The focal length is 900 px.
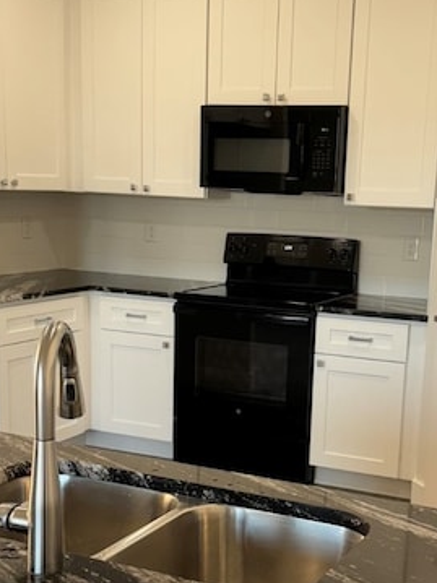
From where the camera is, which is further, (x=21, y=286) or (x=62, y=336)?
(x=21, y=286)

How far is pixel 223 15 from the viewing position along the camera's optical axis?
4297 mm

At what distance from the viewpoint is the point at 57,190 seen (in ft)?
15.2

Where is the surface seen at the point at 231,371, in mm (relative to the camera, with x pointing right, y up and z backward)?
(60, -366, -4080)

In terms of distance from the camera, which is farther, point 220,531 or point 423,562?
point 220,531

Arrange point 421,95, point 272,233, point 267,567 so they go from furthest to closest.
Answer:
point 272,233
point 421,95
point 267,567

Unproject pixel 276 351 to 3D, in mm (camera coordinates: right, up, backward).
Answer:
(259, -270, -3969)

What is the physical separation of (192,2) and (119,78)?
512 mm

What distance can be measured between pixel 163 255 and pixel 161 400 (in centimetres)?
94

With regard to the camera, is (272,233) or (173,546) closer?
(173,546)

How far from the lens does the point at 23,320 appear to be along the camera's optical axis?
4.00 meters

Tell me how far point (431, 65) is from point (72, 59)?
1.80m

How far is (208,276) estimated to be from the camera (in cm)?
478

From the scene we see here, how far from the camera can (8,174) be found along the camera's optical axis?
4237 millimetres

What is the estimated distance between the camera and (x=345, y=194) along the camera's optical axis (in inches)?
161

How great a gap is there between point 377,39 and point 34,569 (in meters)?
3.29

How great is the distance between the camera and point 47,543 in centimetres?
117

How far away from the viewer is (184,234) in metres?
4.84

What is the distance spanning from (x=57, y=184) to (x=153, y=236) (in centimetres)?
61

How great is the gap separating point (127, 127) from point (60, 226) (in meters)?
0.79

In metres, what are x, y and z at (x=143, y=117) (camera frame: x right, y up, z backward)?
(-0.36, 0.83, -4.52)

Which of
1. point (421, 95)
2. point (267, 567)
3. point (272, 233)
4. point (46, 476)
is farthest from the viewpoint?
point (272, 233)

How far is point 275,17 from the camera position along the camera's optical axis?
418 cm
